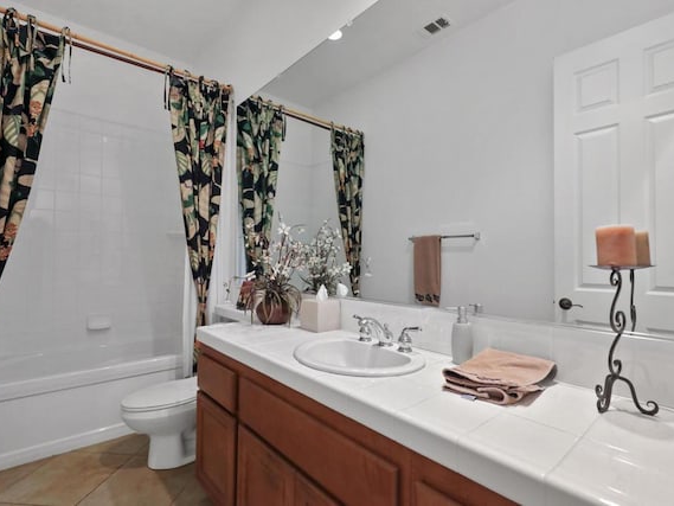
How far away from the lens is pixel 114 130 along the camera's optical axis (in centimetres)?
275

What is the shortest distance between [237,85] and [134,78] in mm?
1174

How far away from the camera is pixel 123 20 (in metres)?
2.42

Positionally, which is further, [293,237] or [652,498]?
[293,237]

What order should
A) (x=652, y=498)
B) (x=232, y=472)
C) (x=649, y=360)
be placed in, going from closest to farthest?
(x=652, y=498)
(x=649, y=360)
(x=232, y=472)

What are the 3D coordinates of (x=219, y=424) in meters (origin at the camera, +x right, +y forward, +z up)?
(-0.48, 1.41, -0.71)

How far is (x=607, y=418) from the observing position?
762 millimetres

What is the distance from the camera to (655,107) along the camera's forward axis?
859 millimetres

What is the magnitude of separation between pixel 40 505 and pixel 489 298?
2177mm

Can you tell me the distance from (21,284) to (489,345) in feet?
10.1

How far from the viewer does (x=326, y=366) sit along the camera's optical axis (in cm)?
103

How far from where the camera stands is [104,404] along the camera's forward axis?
2.15m

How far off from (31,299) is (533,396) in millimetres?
3166

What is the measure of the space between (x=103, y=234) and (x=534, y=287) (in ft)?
9.92

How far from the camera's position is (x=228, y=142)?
7.55ft

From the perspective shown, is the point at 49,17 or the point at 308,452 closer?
the point at 308,452

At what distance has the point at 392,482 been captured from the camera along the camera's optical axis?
2.48ft

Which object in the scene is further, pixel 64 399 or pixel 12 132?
pixel 64 399

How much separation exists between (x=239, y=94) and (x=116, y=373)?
1996 millimetres

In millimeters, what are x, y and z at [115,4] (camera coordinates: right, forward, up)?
(-1487, 2264, 1668)

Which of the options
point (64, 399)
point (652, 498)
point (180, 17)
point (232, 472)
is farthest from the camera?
point (180, 17)

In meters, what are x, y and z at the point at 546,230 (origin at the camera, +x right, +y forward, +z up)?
(0.61, 1.03, 0.07)

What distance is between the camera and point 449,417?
0.75m
